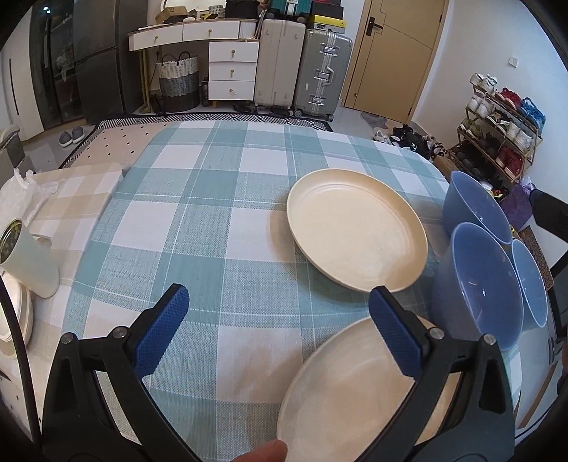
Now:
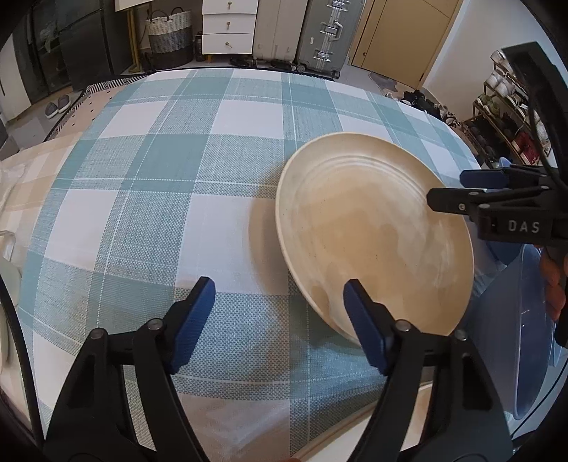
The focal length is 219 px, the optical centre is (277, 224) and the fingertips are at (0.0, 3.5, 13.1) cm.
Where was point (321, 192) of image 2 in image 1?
[315, 206]
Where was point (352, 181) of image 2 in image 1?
[336, 199]
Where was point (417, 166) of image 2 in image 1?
[384, 189]
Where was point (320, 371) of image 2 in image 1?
[320, 309]
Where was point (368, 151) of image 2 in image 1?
[347, 180]
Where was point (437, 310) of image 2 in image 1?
[401, 277]
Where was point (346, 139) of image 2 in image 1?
[331, 173]
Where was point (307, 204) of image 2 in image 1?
[307, 213]
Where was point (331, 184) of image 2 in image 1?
[319, 201]
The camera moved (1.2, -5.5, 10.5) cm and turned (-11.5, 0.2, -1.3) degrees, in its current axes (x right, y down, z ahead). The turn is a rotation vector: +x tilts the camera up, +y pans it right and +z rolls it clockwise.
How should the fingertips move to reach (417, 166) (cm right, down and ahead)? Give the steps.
In image 1: (384, 189)
Lens distortion: too large to triangulate
Depth ≈ 20.7 cm
Right of the camera ≈ 16.0 cm
Down from the camera ≈ -6.7 cm
Offset = (right, down, depth) - fingertips = (16.0, -6.7, 20.7) - (0.0, 3.5, 13.1) = (16.0, -10.2, 7.6) cm
Between the fingers? no
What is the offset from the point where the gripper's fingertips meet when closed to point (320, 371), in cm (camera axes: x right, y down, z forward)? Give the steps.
In image 1: (320, 309)
Lens distortion: too large to triangulate
Depth ≈ 12.5 cm
Right of the camera ≈ 3.0 cm
Down from the camera ≈ 10.3 cm
Offset = (right, down, depth) - fingertips = (3.0, 10.3, 12.5) - (0.0, 3.5, 13.1) = (3.0, 6.8, -0.6) cm
Between the fingers? no
